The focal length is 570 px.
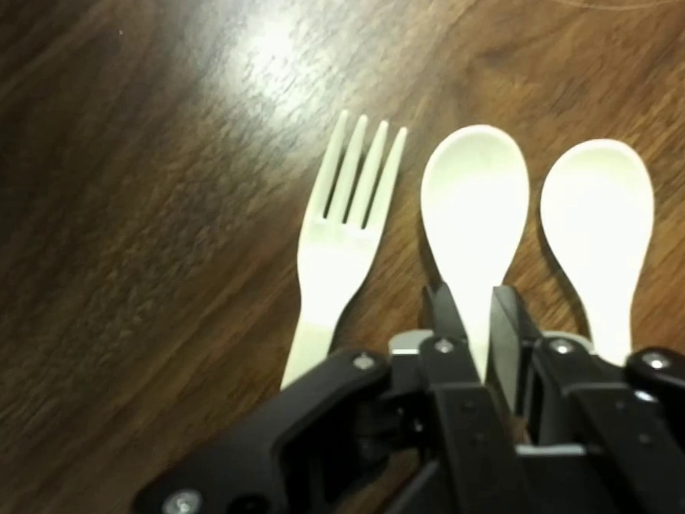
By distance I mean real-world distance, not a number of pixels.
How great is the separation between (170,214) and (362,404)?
9.7 cm

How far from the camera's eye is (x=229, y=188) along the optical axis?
18.0cm

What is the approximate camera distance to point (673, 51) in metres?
0.193

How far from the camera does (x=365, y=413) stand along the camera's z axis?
0.117 metres

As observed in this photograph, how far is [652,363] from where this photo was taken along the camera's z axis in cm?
11.6

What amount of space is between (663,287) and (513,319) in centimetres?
8.3

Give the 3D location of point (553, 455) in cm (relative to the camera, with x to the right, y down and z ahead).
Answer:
(3.6, 3.4, 9.4)

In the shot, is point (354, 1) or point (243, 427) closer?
point (243, 427)

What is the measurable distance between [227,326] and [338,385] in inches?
2.98

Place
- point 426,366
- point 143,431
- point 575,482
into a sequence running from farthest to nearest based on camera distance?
point 143,431 → point 426,366 → point 575,482

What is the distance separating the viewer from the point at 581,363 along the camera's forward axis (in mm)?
120

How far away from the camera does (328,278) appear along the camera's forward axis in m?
0.176

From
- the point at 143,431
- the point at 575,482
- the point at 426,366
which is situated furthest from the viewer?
the point at 143,431

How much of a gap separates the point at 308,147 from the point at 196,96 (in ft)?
0.126

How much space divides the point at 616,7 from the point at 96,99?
6.92 inches

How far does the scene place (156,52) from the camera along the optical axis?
18.0cm

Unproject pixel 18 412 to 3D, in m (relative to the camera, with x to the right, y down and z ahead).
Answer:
(-0.096, 0.046, 0.173)

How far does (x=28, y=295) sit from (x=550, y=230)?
0.539ft

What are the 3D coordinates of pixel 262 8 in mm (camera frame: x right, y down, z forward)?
(-25, -80, 183)

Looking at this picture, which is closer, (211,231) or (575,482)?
(575,482)

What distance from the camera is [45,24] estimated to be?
178mm

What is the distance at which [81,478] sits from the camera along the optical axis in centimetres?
17.4
